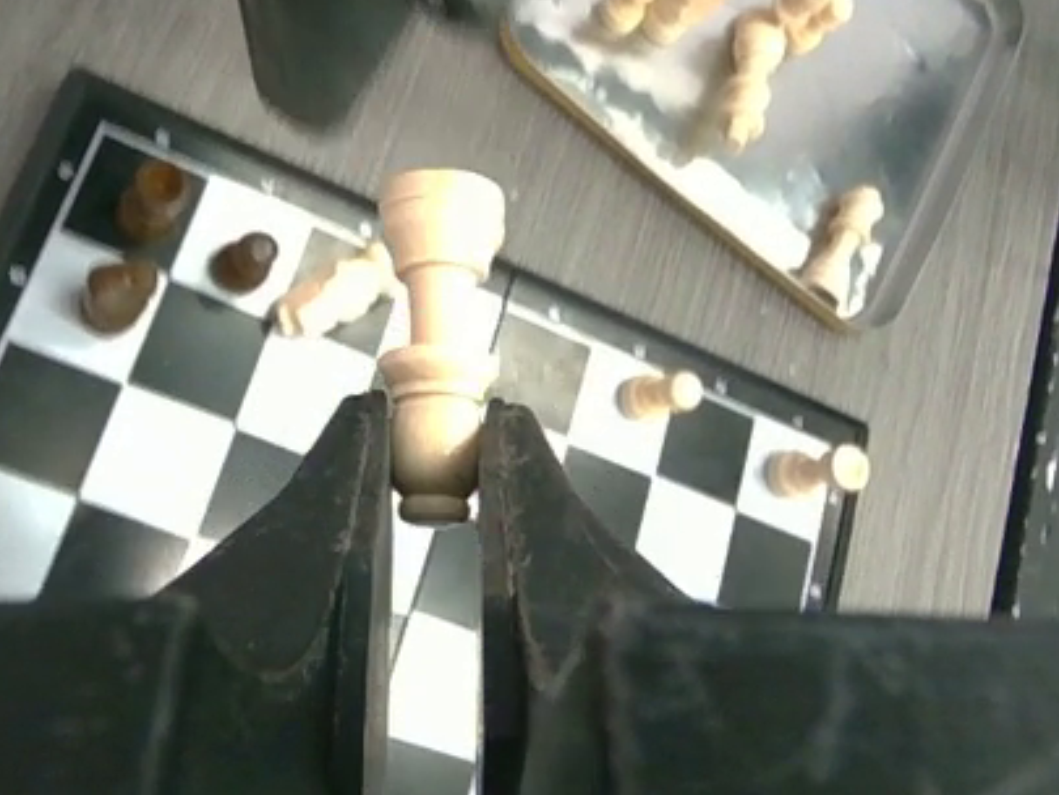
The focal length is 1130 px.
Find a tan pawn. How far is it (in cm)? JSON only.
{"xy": [657, 393], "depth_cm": 34.5}
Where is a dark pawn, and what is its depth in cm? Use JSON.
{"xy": [118, 283], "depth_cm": 27.4}
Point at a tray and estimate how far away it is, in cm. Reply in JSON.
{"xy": [874, 100], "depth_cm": 44.2}
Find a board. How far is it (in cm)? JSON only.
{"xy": [90, 453], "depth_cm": 29.3}
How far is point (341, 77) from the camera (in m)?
0.160
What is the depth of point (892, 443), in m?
0.413
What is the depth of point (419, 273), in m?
0.136
